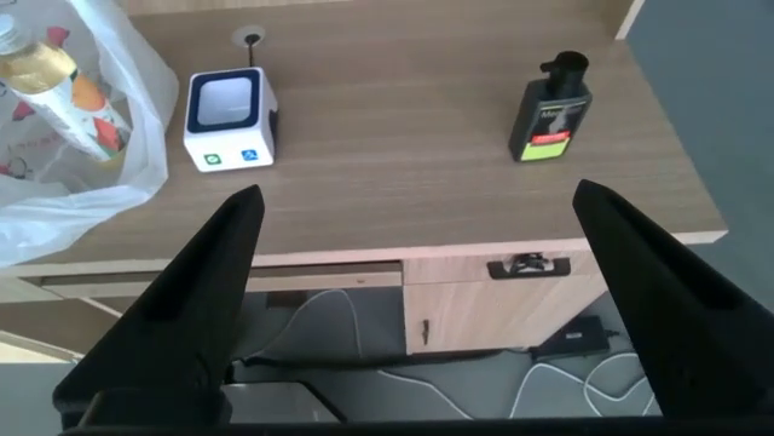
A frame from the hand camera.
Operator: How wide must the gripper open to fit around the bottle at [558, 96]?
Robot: The bottle at [558, 96] is roughly 6.8 cm across.
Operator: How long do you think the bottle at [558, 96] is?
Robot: In the real world, the longest dimension of the bottle at [558, 96] is about 13.0 cm.
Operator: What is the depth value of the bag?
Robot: The z-distance from the camera to the bag is 44.6 cm.
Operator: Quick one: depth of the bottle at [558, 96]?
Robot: Seen from the camera, the bottle at [558, 96] lies at a depth of 39.6 cm.
